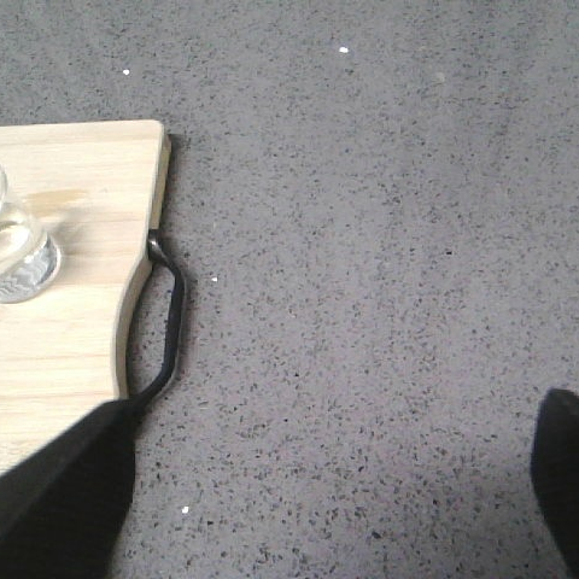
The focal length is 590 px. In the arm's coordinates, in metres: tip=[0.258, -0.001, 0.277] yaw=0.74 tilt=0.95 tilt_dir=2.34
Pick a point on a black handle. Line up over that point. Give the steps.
Black handle: pixel (157, 253)
Where the gripper would land: (366, 563)
Offset right in the image ≈ -0.104 m
Offset up in the image ≈ 0.153 m
Image right, in the arm's axes = (cos(yaw), sin(yaw)) = (cos(0.74), sin(0.74)) = (0.738, 0.674)
Image up, in the arm's axes = (-sin(yaw), cos(yaw)) = (-0.674, 0.738)
Move = offset right * image right + offset up * image up = -0.104 * (0.738, 0.674) + 0.153 * (-0.674, 0.738) = (-0.180, 0.043) m
Target = tip + move = (0.258, -0.001) + (-0.180, 0.043) = (0.078, 0.042) m
Length of the move = sqrt((-0.180)^2 + 0.043^2) = 0.185 m
Lined up already (within 0.02 m)? 0.185 >= 0.02, so no
